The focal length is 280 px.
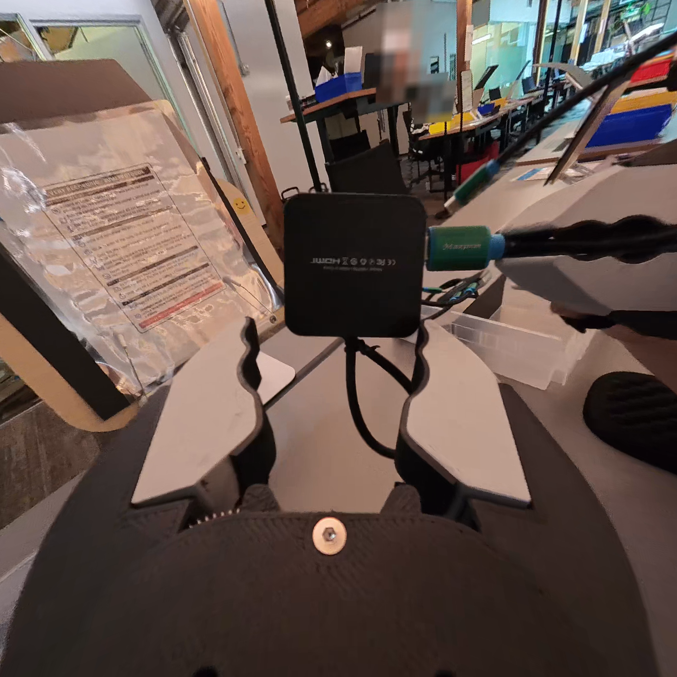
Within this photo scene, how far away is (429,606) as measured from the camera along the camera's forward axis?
42 millimetres

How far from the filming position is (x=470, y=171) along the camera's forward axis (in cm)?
393.8

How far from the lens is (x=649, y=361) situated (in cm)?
24.4

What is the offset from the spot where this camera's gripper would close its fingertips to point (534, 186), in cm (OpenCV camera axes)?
(84.0, -64.3, 107.7)

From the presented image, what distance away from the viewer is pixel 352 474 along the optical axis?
362 mm

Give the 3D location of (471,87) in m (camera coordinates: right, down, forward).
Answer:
(1.340, -2.535, 2.866)

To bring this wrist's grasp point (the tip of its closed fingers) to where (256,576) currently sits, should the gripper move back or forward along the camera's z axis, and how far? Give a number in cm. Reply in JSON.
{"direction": "back", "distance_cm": 9.9}

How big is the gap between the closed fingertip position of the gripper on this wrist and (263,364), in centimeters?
47.2

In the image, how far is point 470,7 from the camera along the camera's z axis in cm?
444.5

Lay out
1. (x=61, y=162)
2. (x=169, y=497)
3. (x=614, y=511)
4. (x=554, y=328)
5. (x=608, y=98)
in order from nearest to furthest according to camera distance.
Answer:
(x=169, y=497)
(x=614, y=511)
(x=61, y=162)
(x=554, y=328)
(x=608, y=98)

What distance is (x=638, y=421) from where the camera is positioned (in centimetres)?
31.8

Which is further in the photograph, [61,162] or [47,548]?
[61,162]

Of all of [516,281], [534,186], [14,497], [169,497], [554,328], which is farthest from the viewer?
[14,497]

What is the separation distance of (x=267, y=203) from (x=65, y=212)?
114.26 inches

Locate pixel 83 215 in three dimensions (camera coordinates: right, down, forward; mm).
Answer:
(-290, -140, 323)

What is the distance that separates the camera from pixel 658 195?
12.2 cm

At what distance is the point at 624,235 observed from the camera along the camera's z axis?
131 mm

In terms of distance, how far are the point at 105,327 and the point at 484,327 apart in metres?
0.482

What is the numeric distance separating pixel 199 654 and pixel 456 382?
0.080m

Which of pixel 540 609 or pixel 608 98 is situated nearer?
pixel 540 609

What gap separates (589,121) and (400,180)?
60.9cm

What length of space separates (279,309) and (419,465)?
422 mm

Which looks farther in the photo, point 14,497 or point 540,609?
point 14,497

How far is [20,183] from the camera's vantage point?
0.962ft

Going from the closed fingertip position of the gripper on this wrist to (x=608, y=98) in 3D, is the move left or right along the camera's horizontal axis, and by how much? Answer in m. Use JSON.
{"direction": "right", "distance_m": 0.688}

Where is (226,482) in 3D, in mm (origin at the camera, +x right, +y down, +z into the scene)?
(-25, 33, 65)
